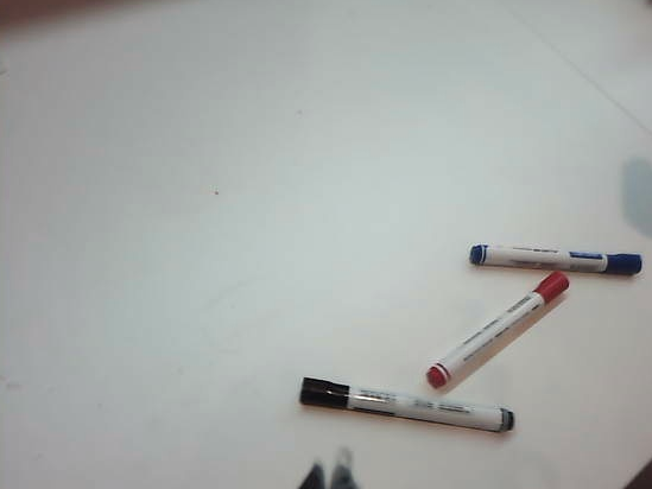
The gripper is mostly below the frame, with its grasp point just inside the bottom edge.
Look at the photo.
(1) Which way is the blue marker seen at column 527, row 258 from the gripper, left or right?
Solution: Right
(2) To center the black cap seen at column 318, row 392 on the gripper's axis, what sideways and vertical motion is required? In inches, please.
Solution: Left by 1.3 in, down by 6.2 in
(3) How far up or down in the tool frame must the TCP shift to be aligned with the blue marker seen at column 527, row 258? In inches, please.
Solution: Down by 4.9 in
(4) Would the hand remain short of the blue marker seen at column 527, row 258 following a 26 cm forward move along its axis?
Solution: Yes
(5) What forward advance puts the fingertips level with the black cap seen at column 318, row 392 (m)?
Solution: 0.202 m
